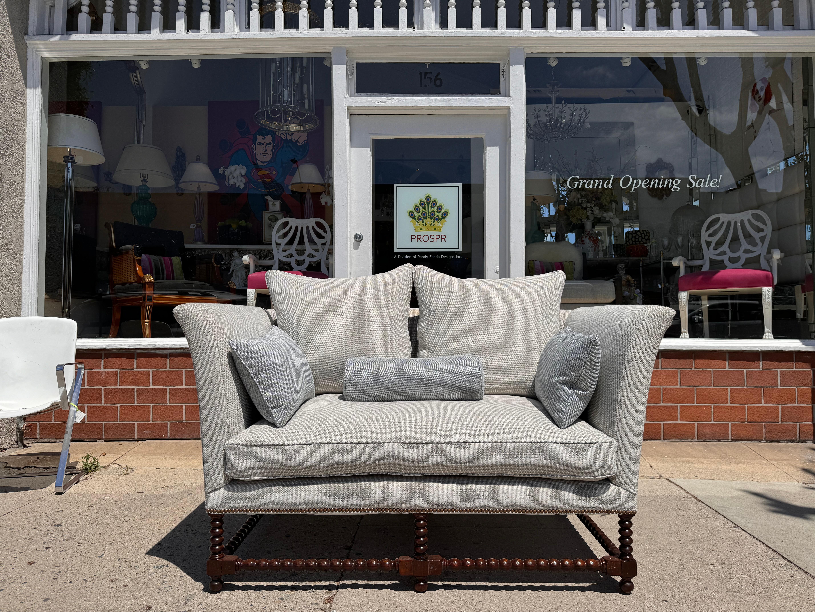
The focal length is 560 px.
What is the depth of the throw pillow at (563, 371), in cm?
199.2
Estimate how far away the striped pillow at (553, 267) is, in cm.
406.6
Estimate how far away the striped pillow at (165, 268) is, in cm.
422.3
